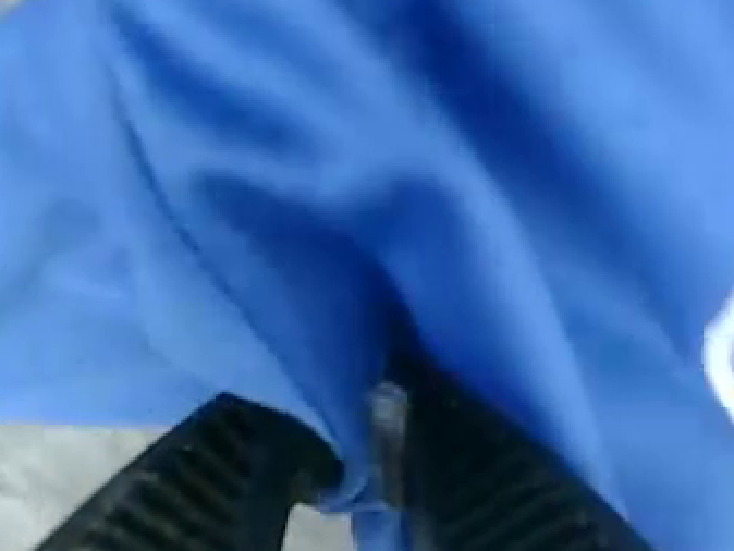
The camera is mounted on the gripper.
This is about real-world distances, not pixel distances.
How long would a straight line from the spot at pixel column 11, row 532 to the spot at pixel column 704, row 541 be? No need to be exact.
11 centimeters

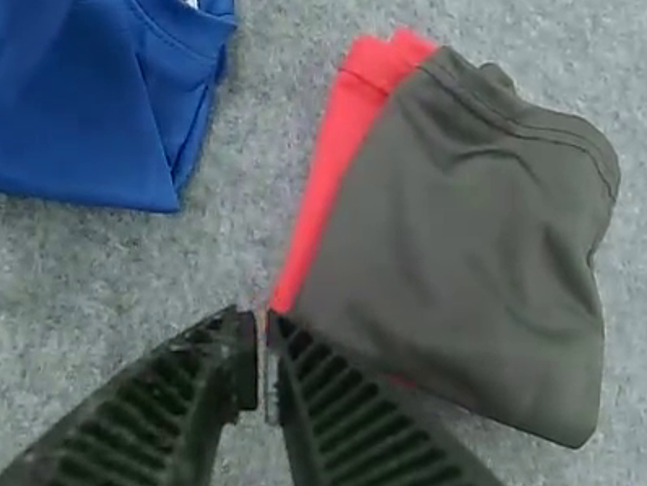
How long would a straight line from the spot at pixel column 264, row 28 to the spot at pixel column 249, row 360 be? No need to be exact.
29 centimeters

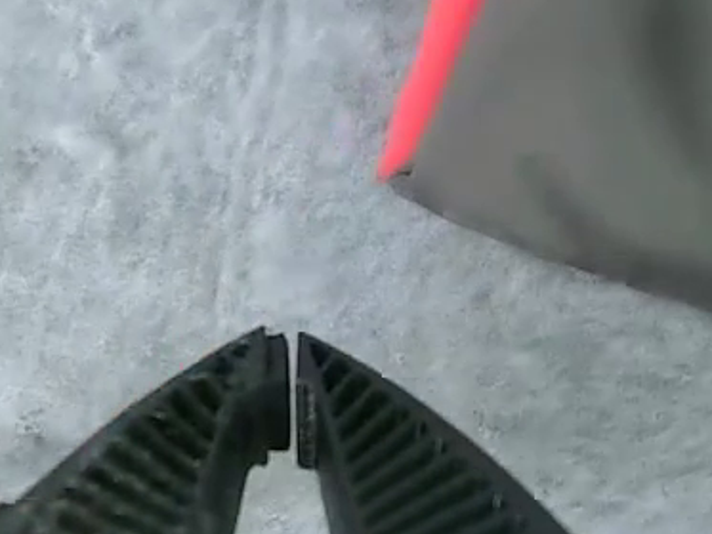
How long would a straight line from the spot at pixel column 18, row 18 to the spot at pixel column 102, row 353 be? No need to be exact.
9 centimeters

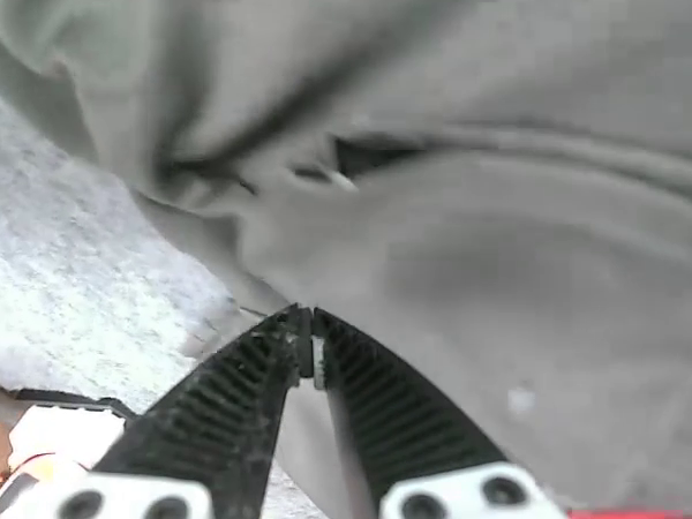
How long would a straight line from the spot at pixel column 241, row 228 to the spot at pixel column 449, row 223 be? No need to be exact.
6 centimeters

